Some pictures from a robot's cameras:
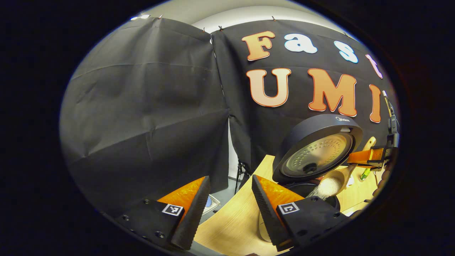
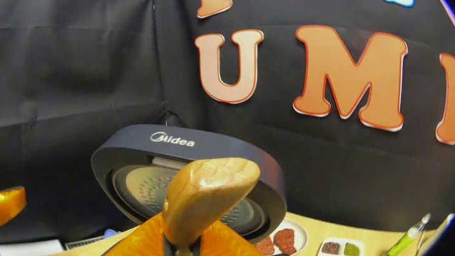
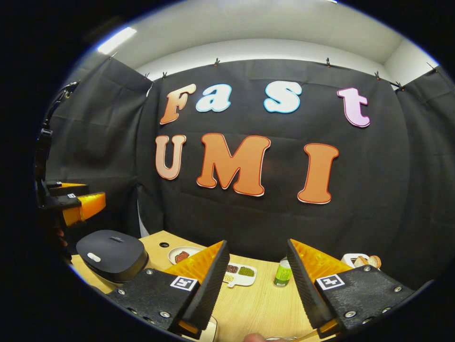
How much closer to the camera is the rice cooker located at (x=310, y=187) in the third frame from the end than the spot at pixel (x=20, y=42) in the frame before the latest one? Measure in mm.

138 mm

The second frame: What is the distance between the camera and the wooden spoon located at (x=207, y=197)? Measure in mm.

78 mm

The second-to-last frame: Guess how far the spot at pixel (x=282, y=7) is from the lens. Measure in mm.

559 mm

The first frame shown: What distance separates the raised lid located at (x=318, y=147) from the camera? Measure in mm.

183 mm

